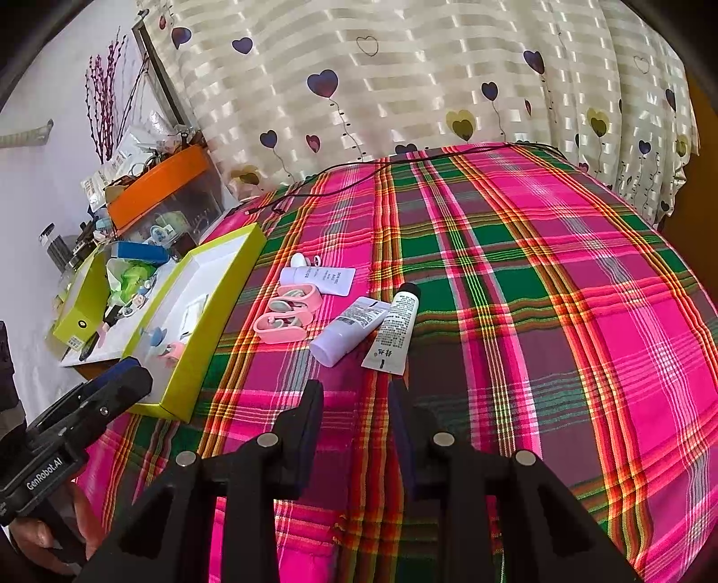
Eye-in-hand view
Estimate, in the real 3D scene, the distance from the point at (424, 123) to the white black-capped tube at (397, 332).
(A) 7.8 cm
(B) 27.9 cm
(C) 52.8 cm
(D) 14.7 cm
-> C
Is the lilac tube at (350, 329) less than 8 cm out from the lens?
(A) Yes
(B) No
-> B
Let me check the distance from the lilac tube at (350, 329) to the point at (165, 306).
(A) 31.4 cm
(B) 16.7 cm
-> A
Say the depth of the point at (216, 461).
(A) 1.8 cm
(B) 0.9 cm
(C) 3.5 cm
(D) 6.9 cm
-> D
